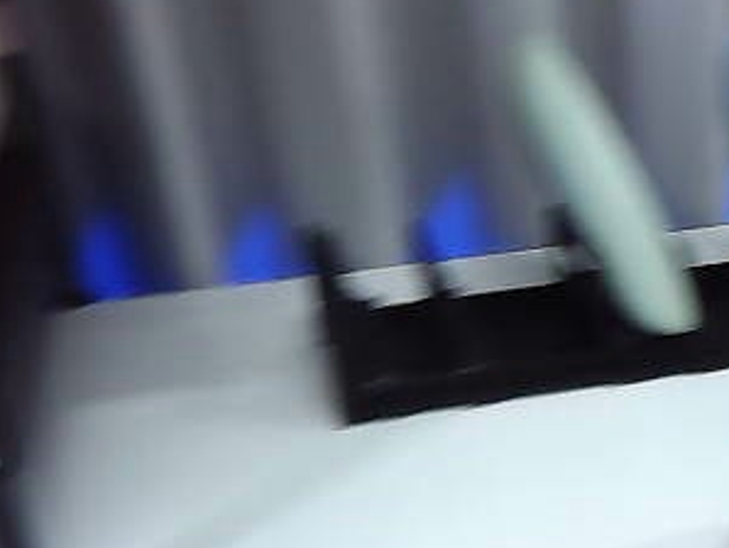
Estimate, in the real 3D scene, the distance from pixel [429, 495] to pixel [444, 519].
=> 23 mm.
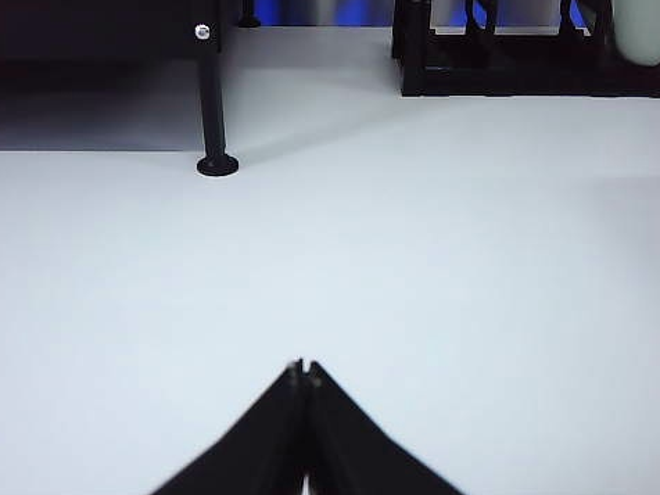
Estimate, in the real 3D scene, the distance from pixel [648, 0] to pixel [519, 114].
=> 123 mm.
